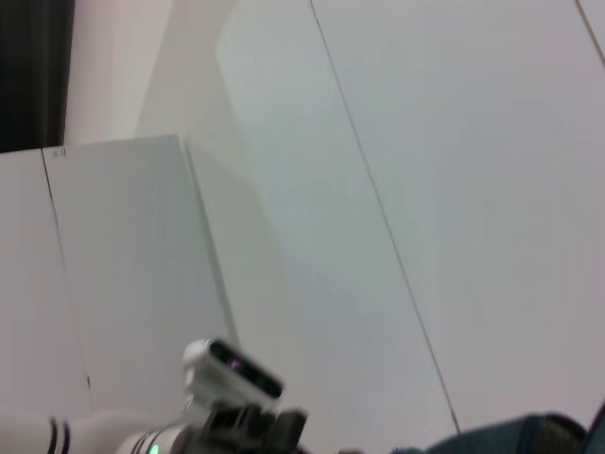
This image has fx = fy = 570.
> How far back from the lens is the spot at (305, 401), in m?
1.155 meters.
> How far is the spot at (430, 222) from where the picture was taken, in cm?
75.8 centimeters.
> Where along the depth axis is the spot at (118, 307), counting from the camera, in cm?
145.4 centimeters.
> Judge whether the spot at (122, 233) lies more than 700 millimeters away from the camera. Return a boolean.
True
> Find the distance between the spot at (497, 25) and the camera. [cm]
63.0 centimeters.
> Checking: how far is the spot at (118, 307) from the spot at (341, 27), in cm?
93.7 centimeters.
